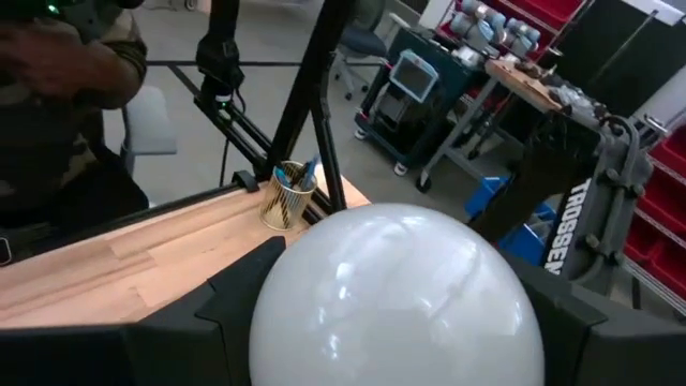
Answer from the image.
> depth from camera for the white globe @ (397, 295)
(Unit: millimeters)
68
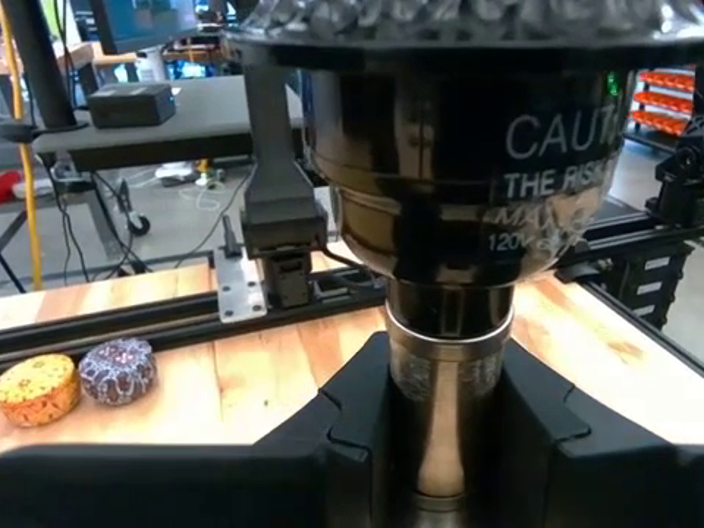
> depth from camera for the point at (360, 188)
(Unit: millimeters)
62
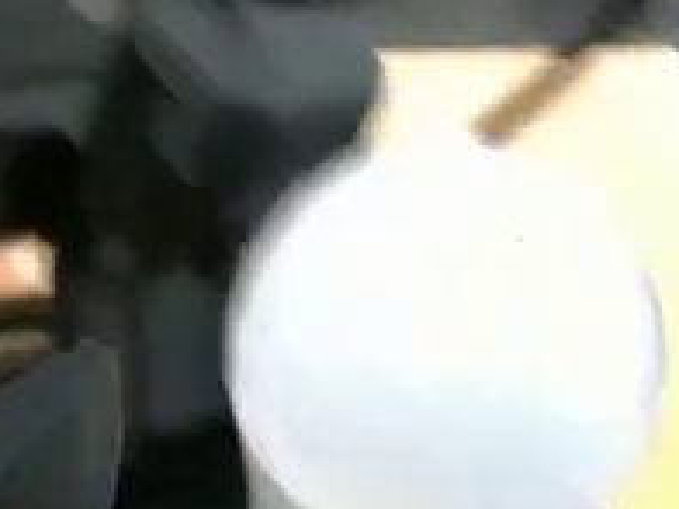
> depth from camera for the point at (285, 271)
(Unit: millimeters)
149
